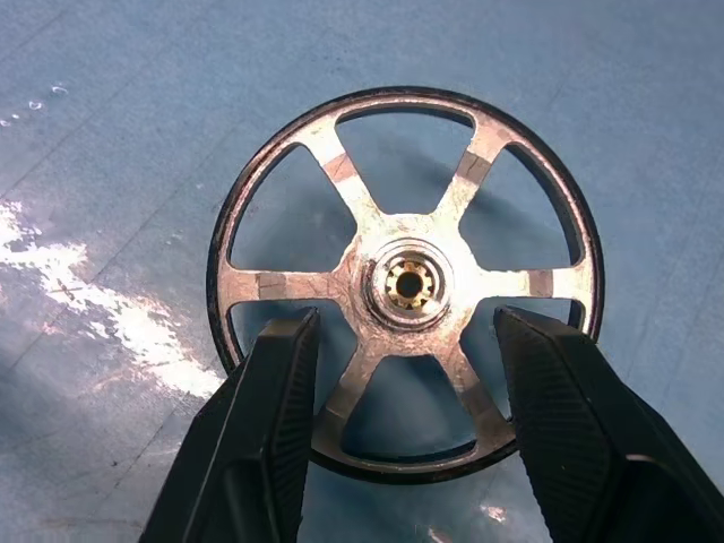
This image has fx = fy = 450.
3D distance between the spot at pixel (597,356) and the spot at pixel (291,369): 2.0 in
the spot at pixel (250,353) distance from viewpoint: 3.1 in
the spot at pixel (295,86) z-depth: 5.9 in
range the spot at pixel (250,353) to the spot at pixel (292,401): 0.5 in
